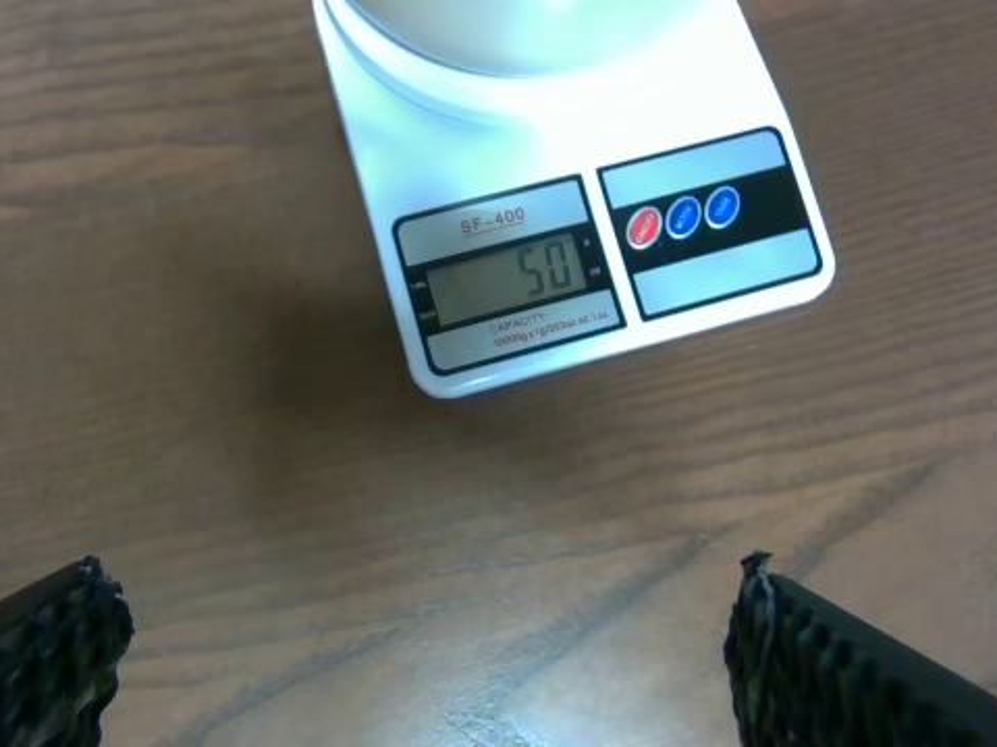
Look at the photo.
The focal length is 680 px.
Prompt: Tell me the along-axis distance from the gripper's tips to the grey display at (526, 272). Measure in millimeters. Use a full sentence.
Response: Measured along the approach axis, the fingertips are short of the grey display at (526, 272) by 147 millimeters.

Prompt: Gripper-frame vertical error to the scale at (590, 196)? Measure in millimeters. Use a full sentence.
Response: The up/down offset of the scale at (590, 196) from the tool axis, in the gripper frame, is 26 millimeters up.

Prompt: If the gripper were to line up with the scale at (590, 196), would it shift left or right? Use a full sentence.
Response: The lateral correction needed for the scale at (590, 196) is to the right.

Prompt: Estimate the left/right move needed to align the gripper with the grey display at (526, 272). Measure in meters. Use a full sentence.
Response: The side offset from the fingertips to the grey display at (526, 272) works out to 0.032 meters right.

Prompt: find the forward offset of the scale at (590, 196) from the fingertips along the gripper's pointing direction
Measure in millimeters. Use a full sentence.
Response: The forward offset of the scale at (590, 196) from the gripper's fingertips along the gripper's pointing direction is 162 millimeters.

